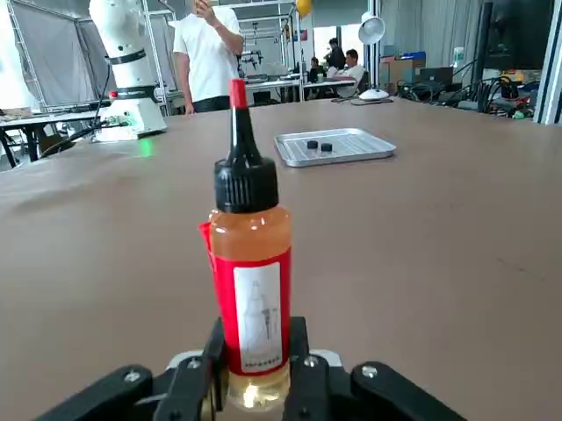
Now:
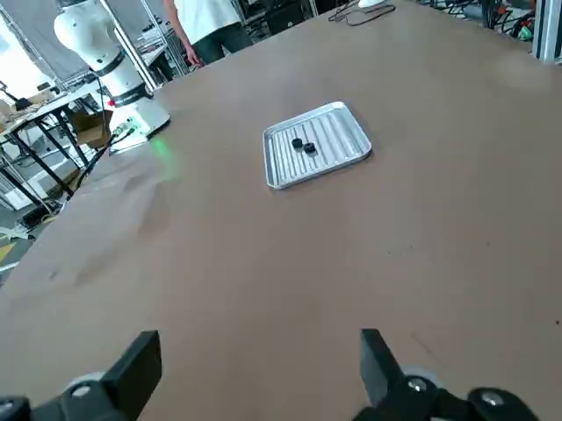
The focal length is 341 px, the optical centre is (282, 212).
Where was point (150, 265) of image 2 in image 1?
[127, 202]
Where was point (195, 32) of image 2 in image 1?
[200, 93]
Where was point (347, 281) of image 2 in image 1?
[392, 220]
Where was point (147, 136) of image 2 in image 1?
[139, 135]
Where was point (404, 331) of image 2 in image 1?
[480, 254]
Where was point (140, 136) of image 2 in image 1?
[131, 132]
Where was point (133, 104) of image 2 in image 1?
[136, 100]
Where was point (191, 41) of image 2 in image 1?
[194, 99]
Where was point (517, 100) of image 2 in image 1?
[531, 140]
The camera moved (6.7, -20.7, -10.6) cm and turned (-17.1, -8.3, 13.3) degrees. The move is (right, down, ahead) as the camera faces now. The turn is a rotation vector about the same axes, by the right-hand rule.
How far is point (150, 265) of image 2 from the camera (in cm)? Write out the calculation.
Match in image 1: (127, 202)
Lens distortion: small
Without the rotation = (127, 202) rotated by (17.1, 8.3, -13.3) degrees = (169, 131)
Shift in y = 131 − 265 = -134 px
Pixels from centre = 131 − 212 = -81 px
Depth = (focal length × move down − pixels from centre × move ahead) / shift = (341 × (-20.7) − (-81) × (-10.6)) / (-134) = (-7058.7 − 858.6) / (-134) = -7917.3 / (-134) = 59.1 cm
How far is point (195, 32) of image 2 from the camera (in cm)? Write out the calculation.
Match in image 1: (200, 93)
Lens distortion: small
Without the rotation = (200, 93) rotated by (17.1, 8.3, -13.3) degrees = (201, -10)
Shift in y = -10 − 32 = -42 px
Pixels from centre = -10 − 212 = -222 px
Depth = (focal length × move down − pixels from centre × move ahead) / shift = (341 × (-20.7) − (-222) × (-10.6)) / (-42) = (-7058.7 − 2353.2) / (-42) = -9411.9 / (-42) = 224.1 cm
